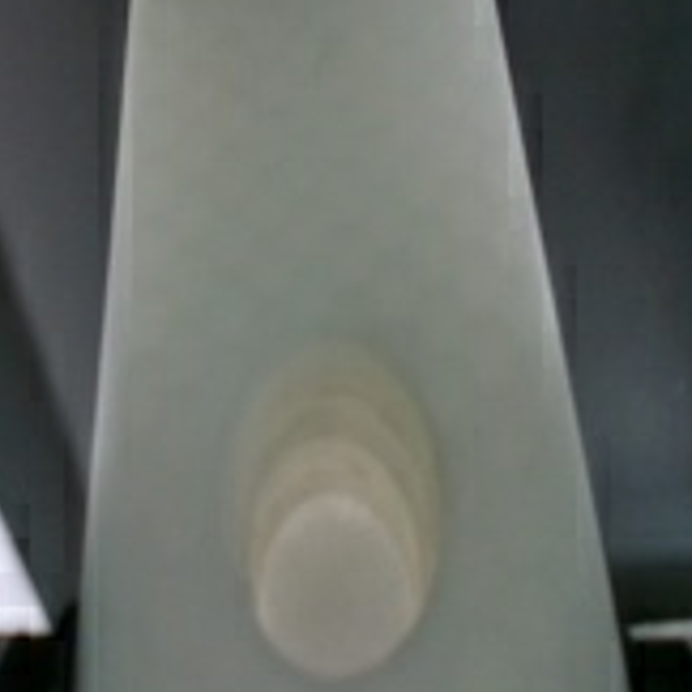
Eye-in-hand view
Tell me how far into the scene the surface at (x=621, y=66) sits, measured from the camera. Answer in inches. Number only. 5.5
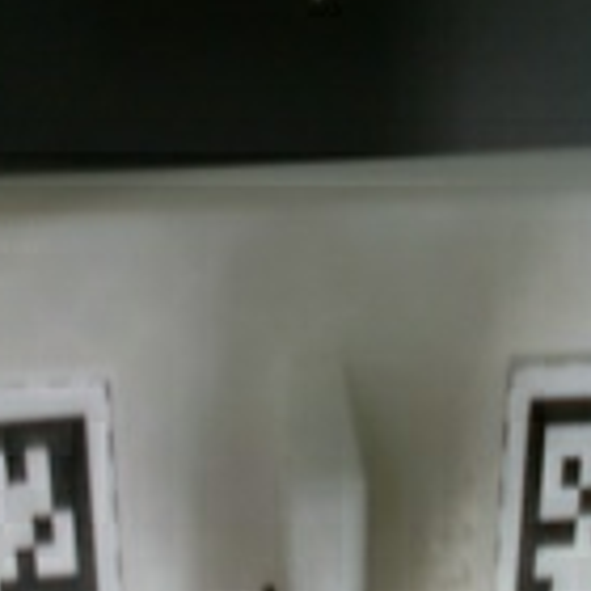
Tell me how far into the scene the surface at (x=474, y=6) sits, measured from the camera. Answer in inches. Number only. 6.0
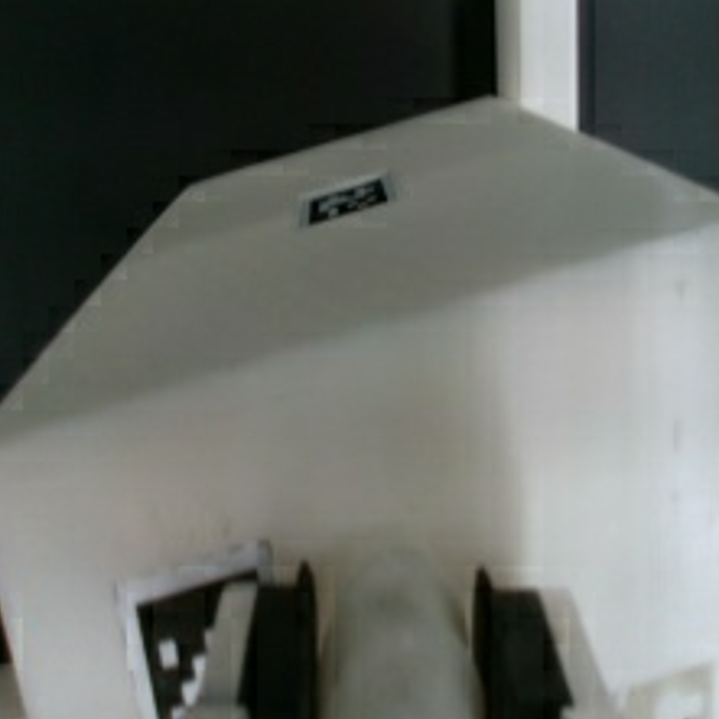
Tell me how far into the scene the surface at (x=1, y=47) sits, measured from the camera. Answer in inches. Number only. 8.0
